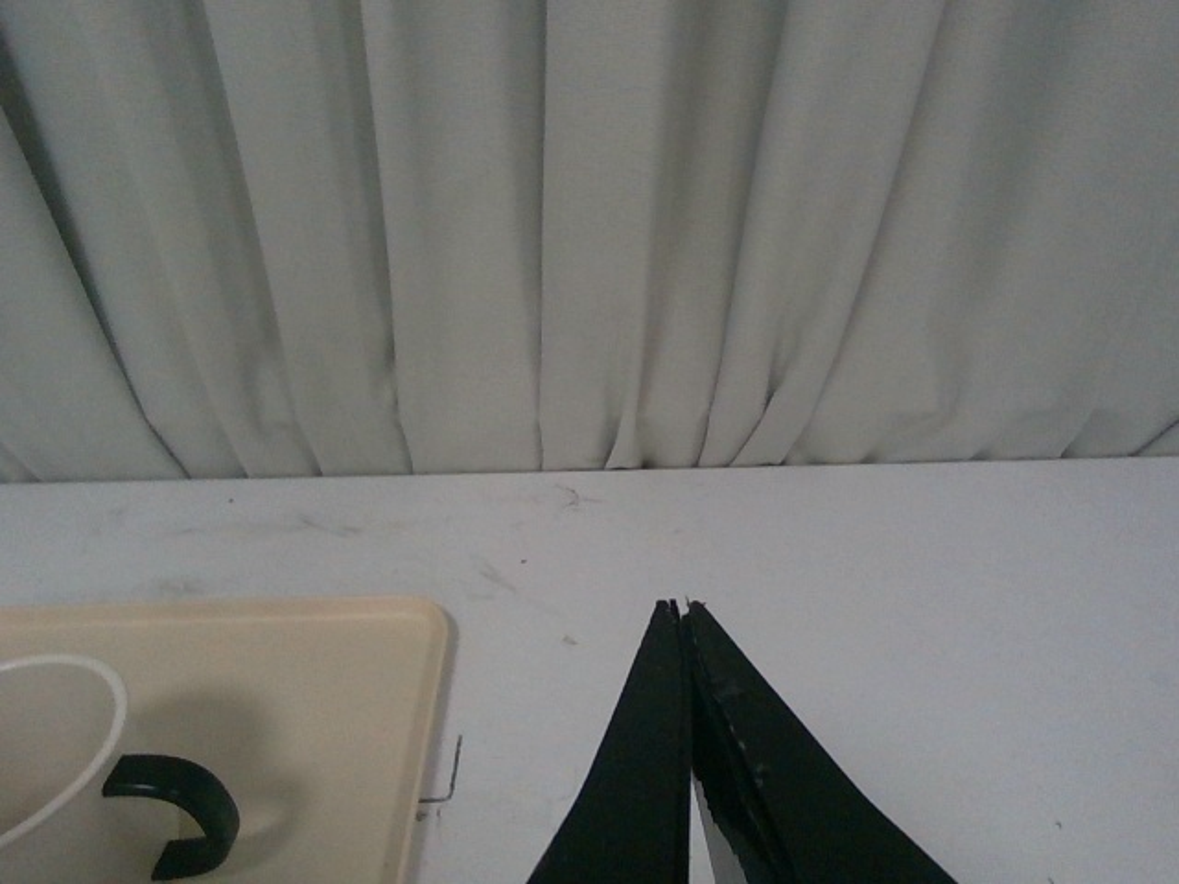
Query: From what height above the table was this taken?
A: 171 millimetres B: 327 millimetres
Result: B
